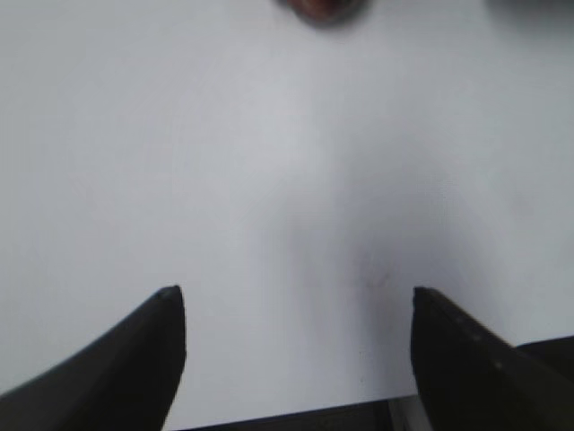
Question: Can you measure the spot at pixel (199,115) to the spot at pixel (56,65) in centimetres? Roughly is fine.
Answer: 11

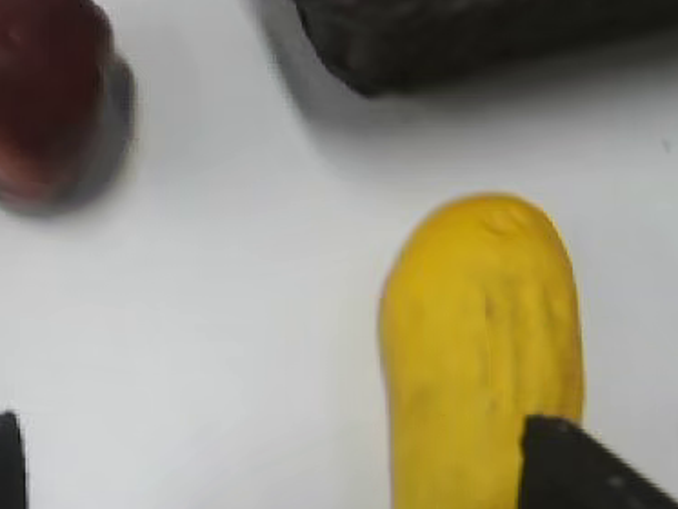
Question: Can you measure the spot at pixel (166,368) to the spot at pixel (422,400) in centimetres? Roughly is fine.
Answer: 9

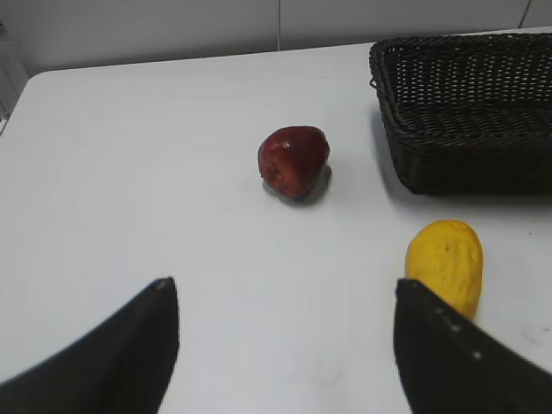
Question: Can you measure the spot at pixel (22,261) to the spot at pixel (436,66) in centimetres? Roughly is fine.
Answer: 51

